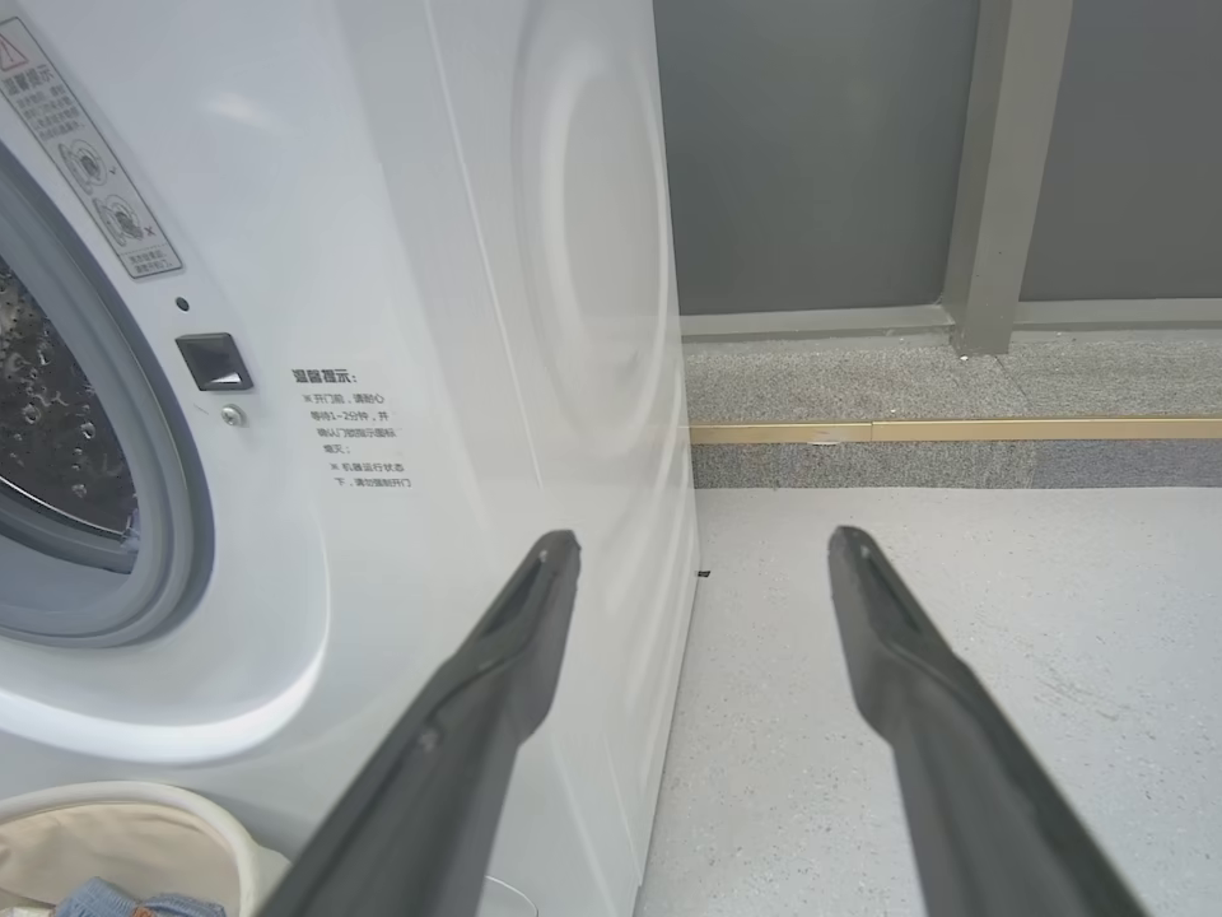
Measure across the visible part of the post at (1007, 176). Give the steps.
Real size ≈ 12.3 cm
Edge pixels: (959, 169), (1041, 181)
Size in pixels = sqrt((1041 - 959)^2 + (181 - 169)^2) = 83 px
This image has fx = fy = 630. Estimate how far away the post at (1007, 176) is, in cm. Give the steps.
Distance from the camera = focal length * real size / size in pixels = 630 * 12.3 / 83 = 93.4 cm
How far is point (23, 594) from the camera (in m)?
0.36
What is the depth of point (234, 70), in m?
0.16
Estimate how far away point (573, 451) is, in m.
0.33
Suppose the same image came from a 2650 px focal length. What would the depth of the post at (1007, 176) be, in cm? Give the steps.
Distance from the camera = focal length * real size / size in pixels = 2650 * 12.3 / 83 = 392.7 cm
